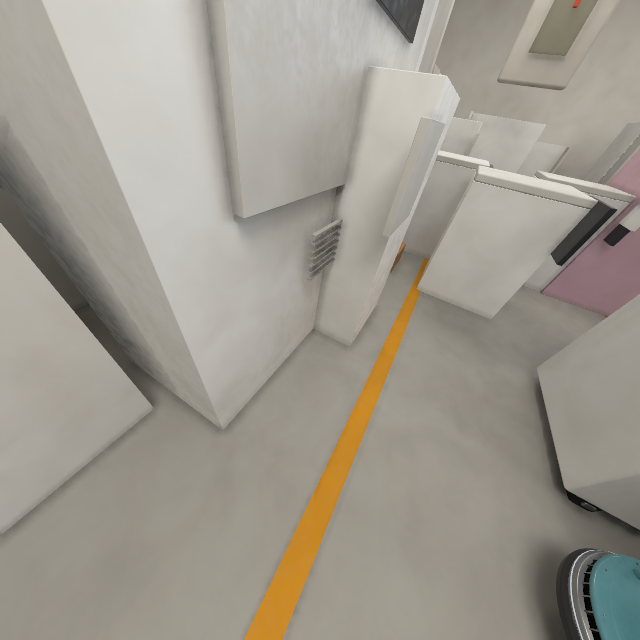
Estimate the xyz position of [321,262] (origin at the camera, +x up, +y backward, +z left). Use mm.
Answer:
(285, -1110, -7)

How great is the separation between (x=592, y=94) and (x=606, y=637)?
20.557 feet

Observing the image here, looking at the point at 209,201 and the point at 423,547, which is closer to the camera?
the point at 209,201

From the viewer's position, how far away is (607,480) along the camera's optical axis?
0.890 metres

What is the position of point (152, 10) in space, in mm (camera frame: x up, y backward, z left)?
(431, -312, 233)

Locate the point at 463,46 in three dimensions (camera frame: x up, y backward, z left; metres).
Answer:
(4.666, -3.825, -2.448)

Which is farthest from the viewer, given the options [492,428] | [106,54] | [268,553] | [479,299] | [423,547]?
[479,299]

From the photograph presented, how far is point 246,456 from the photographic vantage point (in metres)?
1.014

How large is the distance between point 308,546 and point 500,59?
664.3 cm

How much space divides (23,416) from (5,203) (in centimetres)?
111.7

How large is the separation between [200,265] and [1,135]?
46.1 cm

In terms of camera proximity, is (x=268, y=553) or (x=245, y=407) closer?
(x=268, y=553)

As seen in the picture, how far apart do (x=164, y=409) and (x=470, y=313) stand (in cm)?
241.4

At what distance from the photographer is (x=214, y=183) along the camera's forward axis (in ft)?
1.642

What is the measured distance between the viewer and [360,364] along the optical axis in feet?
4.837

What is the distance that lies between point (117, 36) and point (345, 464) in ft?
4.388

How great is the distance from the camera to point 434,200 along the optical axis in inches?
95.12

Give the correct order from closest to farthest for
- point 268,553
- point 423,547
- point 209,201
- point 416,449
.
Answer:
1. point 209,201
2. point 268,553
3. point 423,547
4. point 416,449

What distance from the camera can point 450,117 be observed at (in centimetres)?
106.9

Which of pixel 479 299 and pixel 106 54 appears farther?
pixel 479 299

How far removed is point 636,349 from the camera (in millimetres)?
1007

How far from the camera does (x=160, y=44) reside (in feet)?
1.093

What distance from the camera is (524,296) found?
2441 millimetres
